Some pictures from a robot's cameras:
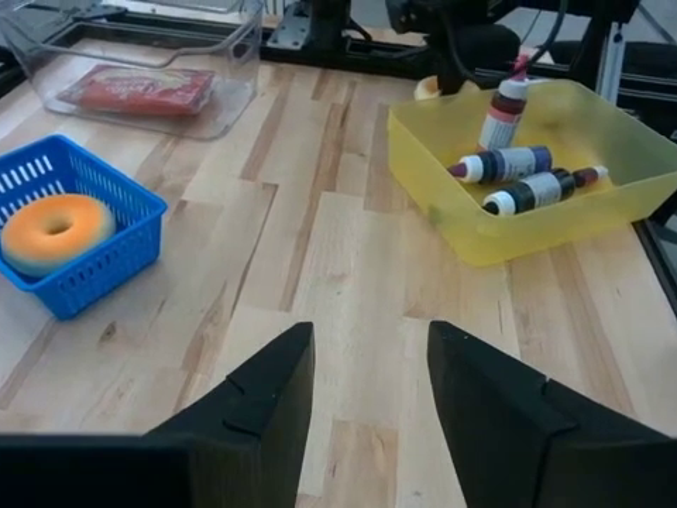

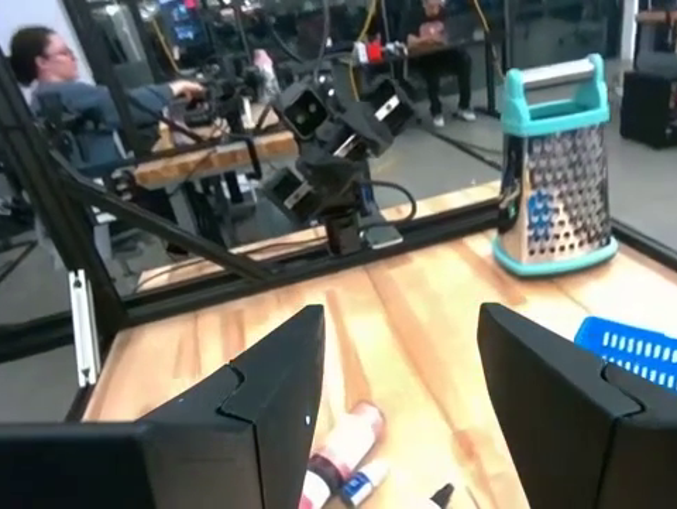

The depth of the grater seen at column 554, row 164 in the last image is 53.0 centimeters.
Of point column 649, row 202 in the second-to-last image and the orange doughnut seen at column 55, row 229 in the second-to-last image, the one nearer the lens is the orange doughnut seen at column 55, row 229 in the second-to-last image.
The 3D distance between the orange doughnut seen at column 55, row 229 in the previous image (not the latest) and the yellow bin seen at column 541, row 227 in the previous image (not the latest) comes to 40.3 centimeters.
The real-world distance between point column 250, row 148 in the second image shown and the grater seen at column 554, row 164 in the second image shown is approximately 121.7 centimeters.
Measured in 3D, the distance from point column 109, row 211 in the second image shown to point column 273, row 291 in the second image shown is 24.6 centimeters.
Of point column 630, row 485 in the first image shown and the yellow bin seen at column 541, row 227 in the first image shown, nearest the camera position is point column 630, row 485 in the first image shown.
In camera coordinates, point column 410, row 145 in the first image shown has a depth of 43.6 centimeters.
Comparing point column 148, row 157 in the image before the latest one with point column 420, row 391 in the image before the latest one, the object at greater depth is point column 148, row 157 in the image before the latest one.
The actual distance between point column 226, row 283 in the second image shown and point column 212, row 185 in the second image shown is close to 126.4 centimeters.
